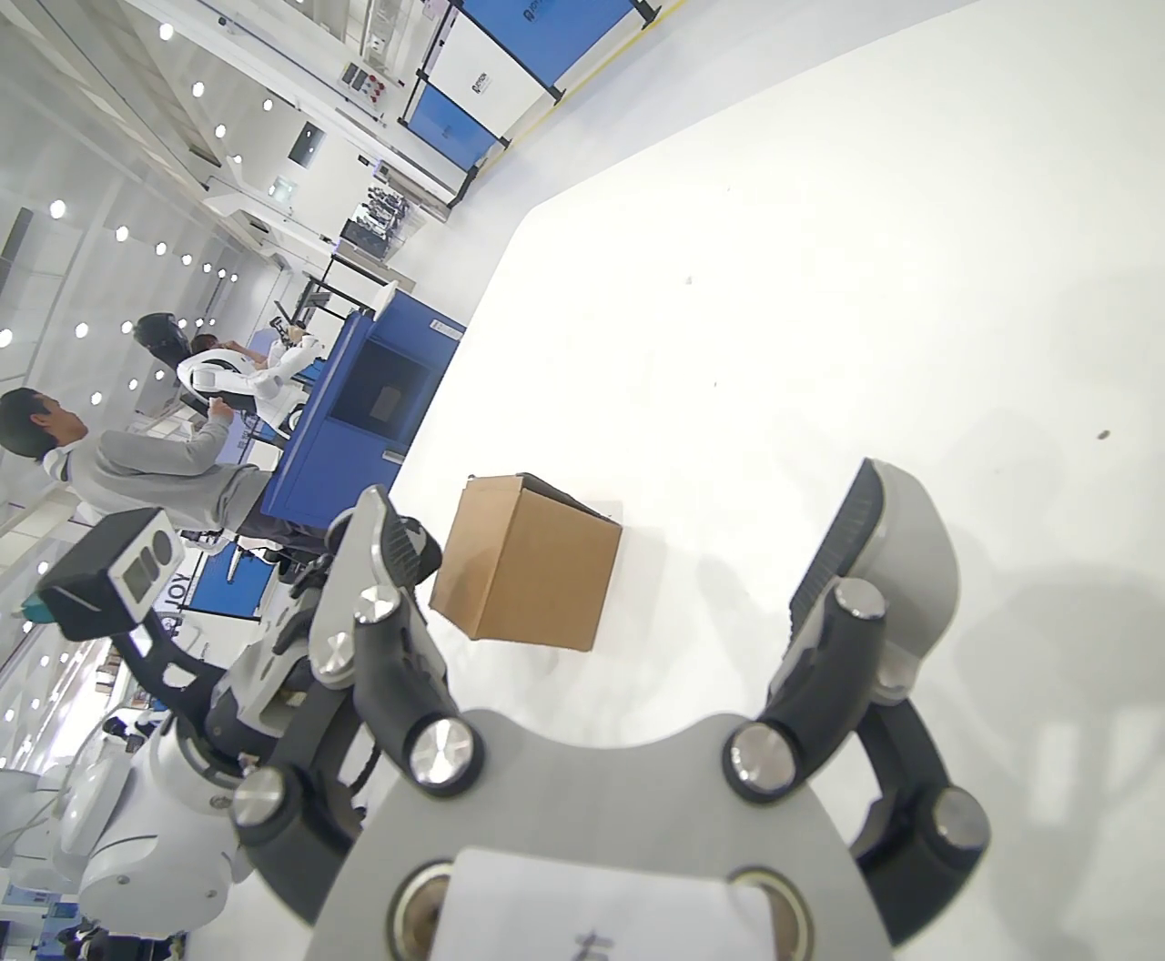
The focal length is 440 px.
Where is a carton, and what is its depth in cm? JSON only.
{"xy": [532, 565], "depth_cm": 24.1}
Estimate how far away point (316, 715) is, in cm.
7.2
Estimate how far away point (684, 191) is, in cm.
38.1
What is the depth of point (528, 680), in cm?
29.6
